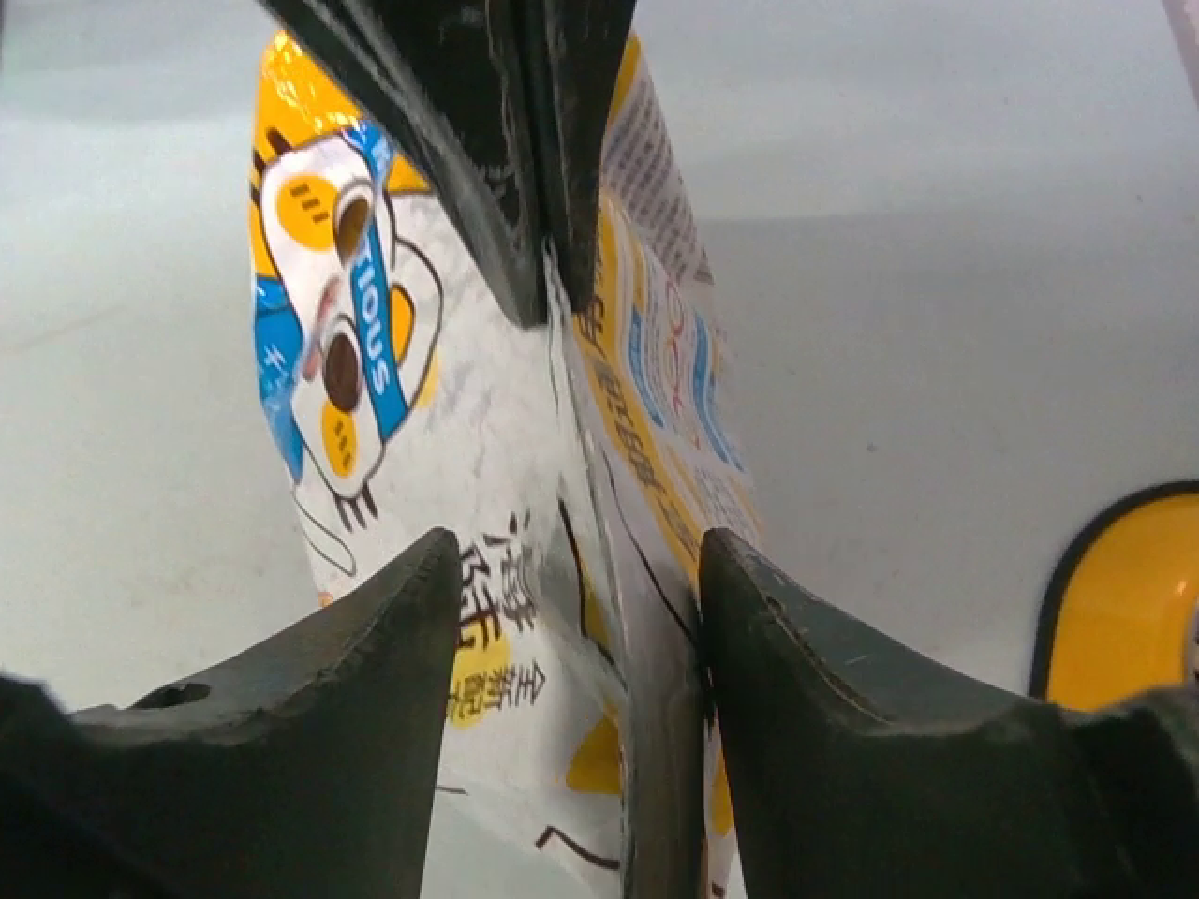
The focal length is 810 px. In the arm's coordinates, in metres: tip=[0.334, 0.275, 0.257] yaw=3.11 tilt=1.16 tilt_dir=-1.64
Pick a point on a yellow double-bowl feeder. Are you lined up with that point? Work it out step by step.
Yellow double-bowl feeder: at (1160, 551)
Going straight down, the gripper lands at: (576, 547)
Gap right in the picture: about 0.301 m
Gap up in the picture: about 0.035 m
Picture right, in the arm's axes = (cos(yaw), sin(yaw)) = (cos(3.11), sin(3.11)) = (-1.000, 0.032)
Picture up, in the arm's axes = (-sin(yaw), cos(yaw)) = (-0.032, -1.000)
Move = gap right * picture right + gap up * picture up = 0.301 * (-1.000, 0.032) + 0.035 * (-0.032, -1.000) = (-0.302, -0.025) m
Goal = tip + move = (0.334, 0.275) + (-0.302, -0.025) = (0.032, 0.250) m
Distance to move = sqrt((-0.302)^2 + (-0.025)^2) = 0.303 m
Lined up (within 0.02 m)? 0.303 >= 0.02, so no
